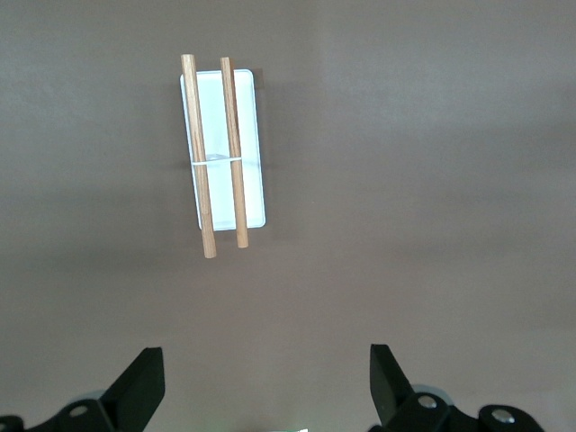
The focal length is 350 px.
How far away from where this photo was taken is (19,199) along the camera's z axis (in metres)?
0.53

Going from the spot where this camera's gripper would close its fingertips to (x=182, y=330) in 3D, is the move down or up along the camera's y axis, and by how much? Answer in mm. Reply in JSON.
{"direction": "down", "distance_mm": 130}

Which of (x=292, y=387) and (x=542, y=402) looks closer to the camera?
(x=292, y=387)

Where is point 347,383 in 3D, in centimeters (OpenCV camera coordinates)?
(10.8, 31.1, 65.9)

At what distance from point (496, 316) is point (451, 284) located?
0.12 meters

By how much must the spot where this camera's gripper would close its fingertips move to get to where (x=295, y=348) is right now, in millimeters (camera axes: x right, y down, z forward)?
(19, 171, 466)

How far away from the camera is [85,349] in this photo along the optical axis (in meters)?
0.59

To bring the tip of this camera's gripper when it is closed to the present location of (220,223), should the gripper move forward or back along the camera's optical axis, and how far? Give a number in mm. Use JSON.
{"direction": "forward", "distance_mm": 390}

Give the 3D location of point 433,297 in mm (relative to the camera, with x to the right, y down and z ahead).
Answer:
(259, 141, 631)

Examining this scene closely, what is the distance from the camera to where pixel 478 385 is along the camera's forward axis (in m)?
0.69

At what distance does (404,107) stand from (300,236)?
263 mm

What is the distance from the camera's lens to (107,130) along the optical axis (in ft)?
1.69

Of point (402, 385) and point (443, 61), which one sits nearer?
point (402, 385)

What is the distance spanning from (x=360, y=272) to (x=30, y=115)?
56.4 cm

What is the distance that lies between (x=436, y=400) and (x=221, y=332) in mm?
551

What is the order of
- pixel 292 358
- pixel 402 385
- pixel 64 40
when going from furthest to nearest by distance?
pixel 292 358 > pixel 64 40 > pixel 402 385

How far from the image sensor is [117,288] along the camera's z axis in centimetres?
57.3

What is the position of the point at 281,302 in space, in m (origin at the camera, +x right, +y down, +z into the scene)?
(-0.017, 0.144, 0.606)

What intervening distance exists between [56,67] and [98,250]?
0.902ft

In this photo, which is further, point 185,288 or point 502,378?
point 502,378

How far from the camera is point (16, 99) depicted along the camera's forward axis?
49.4cm

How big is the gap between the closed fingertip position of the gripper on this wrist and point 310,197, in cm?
41.6

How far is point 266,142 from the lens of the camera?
1.771 feet

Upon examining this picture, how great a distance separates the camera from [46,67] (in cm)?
48.8

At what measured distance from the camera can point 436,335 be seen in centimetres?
65.0

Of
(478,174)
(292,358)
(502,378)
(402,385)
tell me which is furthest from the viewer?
(502,378)

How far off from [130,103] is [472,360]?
29.69 inches
